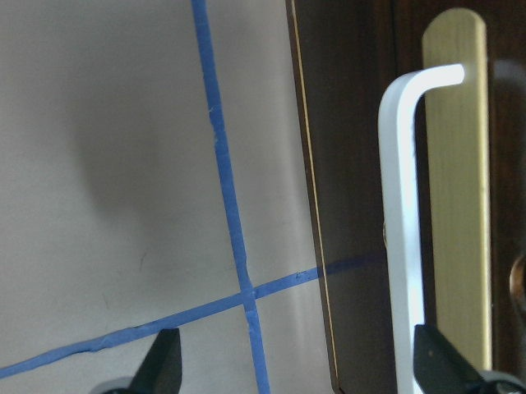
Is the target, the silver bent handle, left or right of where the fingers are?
Right
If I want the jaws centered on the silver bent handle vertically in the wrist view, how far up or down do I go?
Up 97mm
